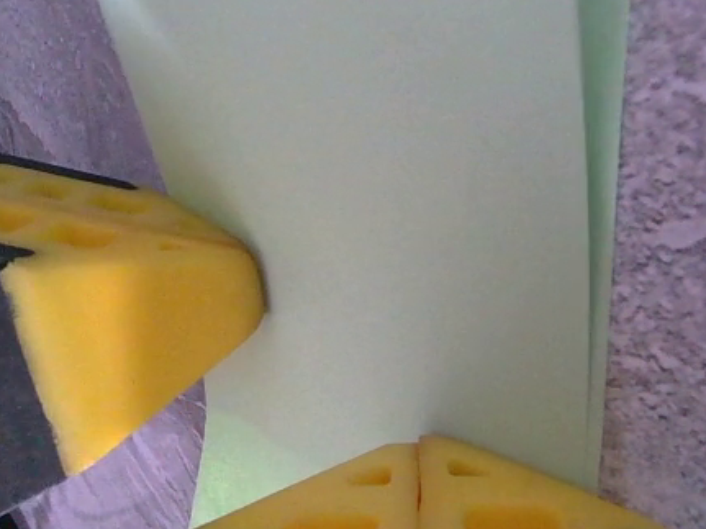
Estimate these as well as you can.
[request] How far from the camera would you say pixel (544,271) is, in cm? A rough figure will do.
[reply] 7 cm, roughly.
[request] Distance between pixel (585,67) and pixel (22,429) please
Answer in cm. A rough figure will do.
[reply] Roughly 9 cm.
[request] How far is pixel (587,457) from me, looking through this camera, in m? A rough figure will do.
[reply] About 0.07 m from the camera.
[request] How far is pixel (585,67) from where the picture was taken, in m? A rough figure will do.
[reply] Its depth is about 0.06 m.
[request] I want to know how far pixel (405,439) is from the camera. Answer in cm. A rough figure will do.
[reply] Roughly 10 cm.
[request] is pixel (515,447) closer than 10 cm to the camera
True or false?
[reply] True.
